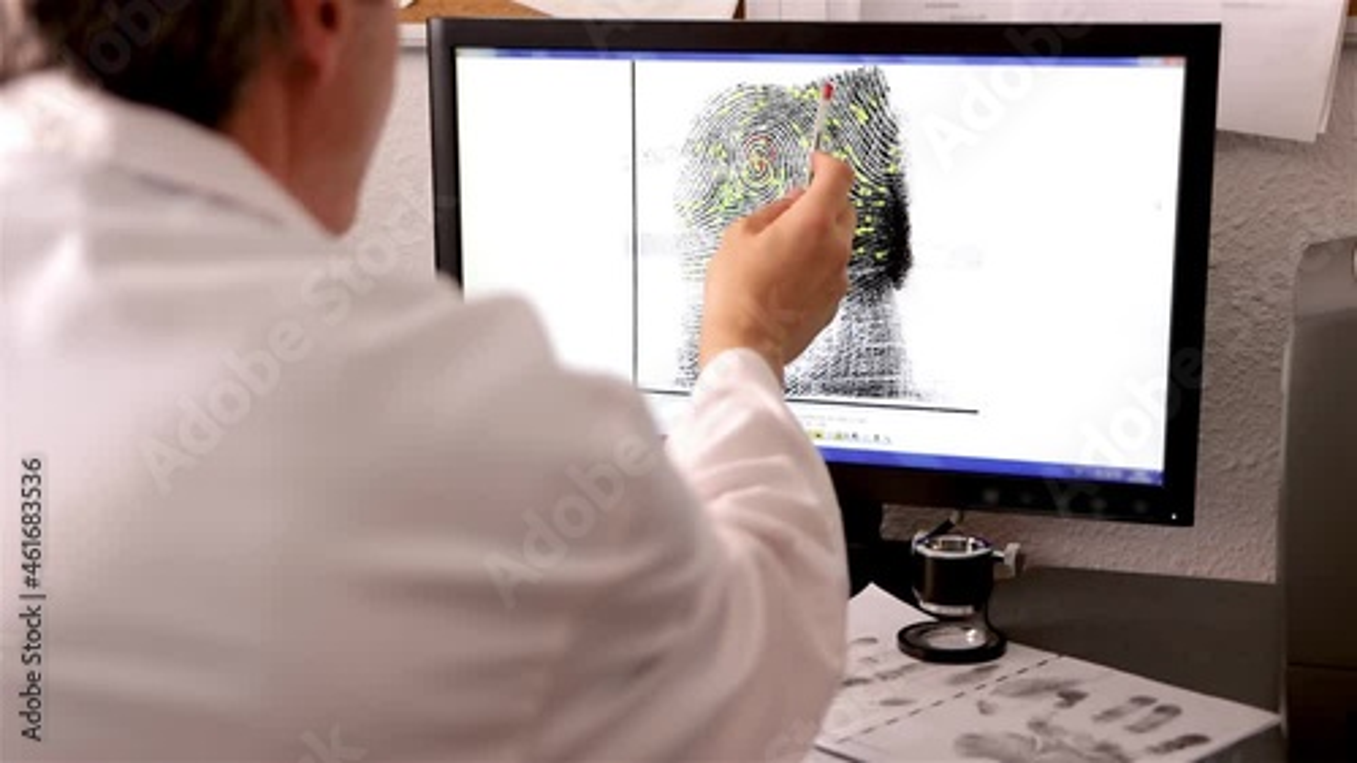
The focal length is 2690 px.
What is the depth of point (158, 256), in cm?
115.4
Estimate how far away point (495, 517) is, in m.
1.173
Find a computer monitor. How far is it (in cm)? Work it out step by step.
Pixel: (945, 243)
Edges: (435, 123), (1200, 319)
Apparent span = sqrt((1200 - 435)^2 + (319 - 123)^2) = 790 px
Real span ≈ 51.0 cm
Depth = focal length * real span / apparent span = 2690 * 51.0 / 790 = 173.7 cm
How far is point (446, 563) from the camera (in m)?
1.164
